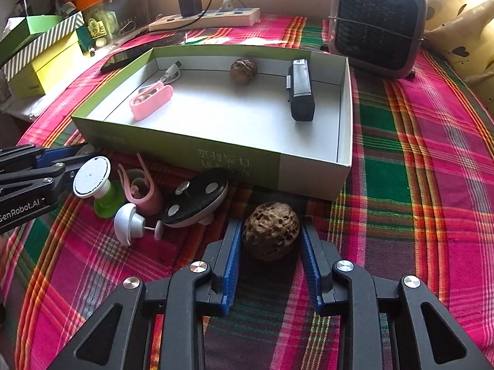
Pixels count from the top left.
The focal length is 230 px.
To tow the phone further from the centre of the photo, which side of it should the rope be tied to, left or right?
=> left
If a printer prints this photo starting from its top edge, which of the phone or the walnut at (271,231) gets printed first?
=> the phone
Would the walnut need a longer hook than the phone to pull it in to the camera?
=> no
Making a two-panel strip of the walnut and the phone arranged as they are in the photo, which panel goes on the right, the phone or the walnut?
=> the walnut
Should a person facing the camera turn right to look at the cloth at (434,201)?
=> no
